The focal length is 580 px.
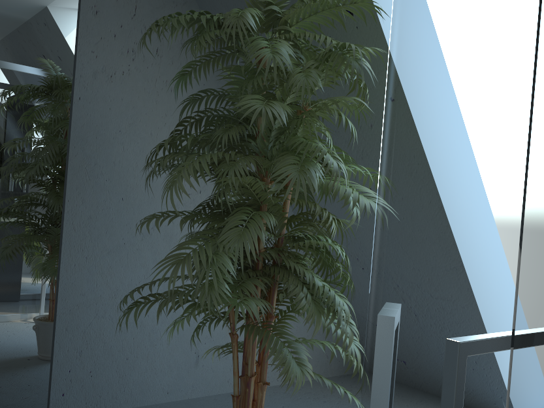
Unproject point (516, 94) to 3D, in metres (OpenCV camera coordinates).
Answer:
(0.19, -0.08, 0.46)

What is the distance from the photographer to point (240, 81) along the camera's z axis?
2.03 meters

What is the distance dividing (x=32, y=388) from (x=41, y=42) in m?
1.61

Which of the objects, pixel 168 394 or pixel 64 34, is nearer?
pixel 64 34

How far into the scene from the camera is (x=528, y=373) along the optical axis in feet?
1.46

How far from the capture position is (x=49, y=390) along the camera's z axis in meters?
2.71

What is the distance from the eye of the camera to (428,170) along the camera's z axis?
471 mm

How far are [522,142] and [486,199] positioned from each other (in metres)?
0.05

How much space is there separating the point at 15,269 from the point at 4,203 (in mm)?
307

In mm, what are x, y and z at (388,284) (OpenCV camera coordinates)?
(95, 66, 476)

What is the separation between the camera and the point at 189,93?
312cm

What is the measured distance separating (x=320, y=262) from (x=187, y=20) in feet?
3.37

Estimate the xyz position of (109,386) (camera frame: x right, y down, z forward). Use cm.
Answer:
(-82, 92, 289)

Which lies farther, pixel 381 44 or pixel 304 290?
pixel 381 44

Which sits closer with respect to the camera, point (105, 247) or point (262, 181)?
point (262, 181)

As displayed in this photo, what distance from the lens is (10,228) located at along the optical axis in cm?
258

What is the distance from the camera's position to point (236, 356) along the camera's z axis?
6.93 ft

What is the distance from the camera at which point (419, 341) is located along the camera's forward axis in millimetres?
468

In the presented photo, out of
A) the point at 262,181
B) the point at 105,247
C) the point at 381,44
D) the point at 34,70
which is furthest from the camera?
the point at 105,247

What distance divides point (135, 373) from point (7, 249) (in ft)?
3.04

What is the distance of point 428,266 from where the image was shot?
47 cm

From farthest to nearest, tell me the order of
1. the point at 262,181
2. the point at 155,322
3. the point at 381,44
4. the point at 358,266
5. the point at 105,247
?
the point at 358,266, the point at 155,322, the point at 105,247, the point at 381,44, the point at 262,181

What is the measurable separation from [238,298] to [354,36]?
1.27 m
